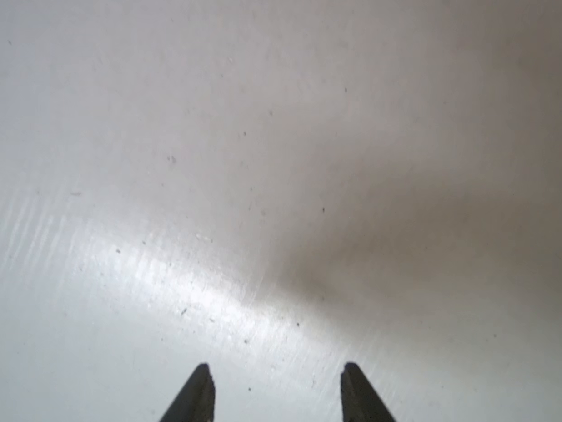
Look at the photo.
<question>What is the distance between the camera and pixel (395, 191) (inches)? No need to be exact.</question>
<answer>5 inches</answer>
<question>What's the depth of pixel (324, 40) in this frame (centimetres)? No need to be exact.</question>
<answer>13 centimetres</answer>
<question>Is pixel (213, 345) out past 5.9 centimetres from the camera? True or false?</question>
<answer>true</answer>
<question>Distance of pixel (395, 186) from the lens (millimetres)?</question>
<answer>138 millimetres</answer>
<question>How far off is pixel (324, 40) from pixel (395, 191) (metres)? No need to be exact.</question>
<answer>0.07 metres</answer>
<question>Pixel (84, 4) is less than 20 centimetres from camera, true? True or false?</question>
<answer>true</answer>
